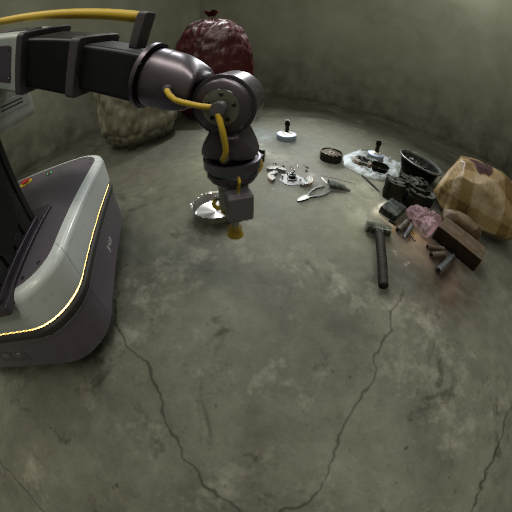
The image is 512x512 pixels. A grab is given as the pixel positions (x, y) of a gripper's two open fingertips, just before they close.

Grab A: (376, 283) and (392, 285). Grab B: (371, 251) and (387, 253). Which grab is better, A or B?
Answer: B

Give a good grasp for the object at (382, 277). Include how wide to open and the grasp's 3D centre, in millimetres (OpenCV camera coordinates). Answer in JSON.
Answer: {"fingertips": [[370, 250], [388, 252]], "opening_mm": 64, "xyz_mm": [362, -13, 670]}

